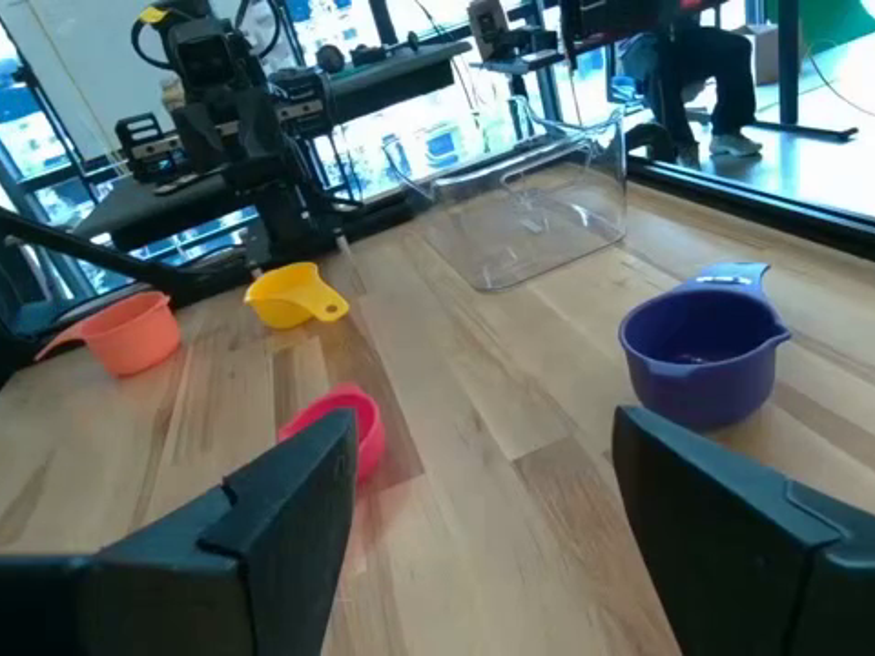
The red cup @ (370, 440) stays where it is. Does the dark purple-blue measuring cup @ (702, 336) need to be moved left or right to reach it?
A. left
B. right
Answer: A.
To get to the dark purple-blue measuring cup @ (702, 336), does the red cup @ (370, 440) need to travel up or down in the frame?
A. down
B. up
Answer: B.
Is a 50 cm forward movement of the gripper going to overshoot the dark purple-blue measuring cup @ (702, 336) with the fingertips?
A. No
B. Yes
Answer: B.
